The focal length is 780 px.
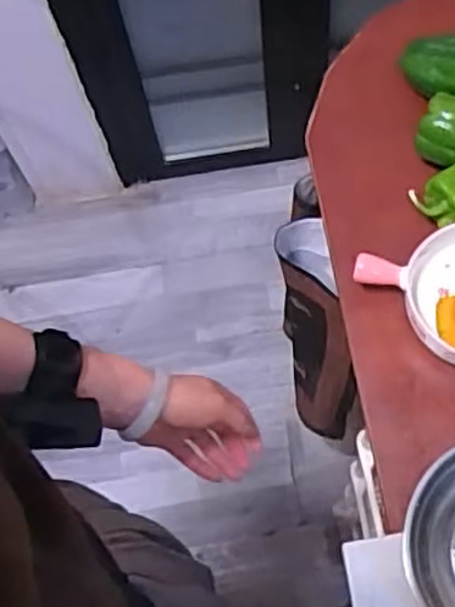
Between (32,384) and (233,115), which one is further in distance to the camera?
(233,115)

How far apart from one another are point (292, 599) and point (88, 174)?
0.886m

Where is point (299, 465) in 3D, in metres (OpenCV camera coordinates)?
(0.133, 0.296, 1.437)

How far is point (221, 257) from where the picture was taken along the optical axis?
5.254 feet

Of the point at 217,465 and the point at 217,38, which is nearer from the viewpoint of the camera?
the point at 217,465

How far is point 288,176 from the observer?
64.11 inches

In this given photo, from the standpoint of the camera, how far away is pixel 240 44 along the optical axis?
1325mm

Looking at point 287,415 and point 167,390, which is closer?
point 167,390

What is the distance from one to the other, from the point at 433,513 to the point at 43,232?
1.190 metres

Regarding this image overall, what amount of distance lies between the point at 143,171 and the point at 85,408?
1.098 meters

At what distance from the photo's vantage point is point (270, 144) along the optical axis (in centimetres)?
158.9

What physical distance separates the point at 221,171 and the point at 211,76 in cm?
27.2

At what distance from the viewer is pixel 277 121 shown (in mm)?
1523

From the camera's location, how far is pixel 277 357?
4.917 feet

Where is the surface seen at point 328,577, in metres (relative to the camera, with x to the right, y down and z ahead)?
(0.175, 0.466, 1.348)

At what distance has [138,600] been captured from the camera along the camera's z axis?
62.5 centimetres

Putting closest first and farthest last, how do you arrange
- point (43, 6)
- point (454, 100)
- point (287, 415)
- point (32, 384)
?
point (32, 384)
point (454, 100)
point (43, 6)
point (287, 415)

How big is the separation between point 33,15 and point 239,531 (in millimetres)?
939

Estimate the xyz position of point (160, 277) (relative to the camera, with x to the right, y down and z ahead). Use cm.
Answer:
(-13.6, -5.4, 160.8)

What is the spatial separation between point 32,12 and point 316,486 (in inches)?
36.40

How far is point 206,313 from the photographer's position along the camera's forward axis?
5.112 ft

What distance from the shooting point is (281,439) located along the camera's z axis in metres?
1.459

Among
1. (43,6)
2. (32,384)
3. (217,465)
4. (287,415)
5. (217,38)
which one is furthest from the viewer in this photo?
(287,415)
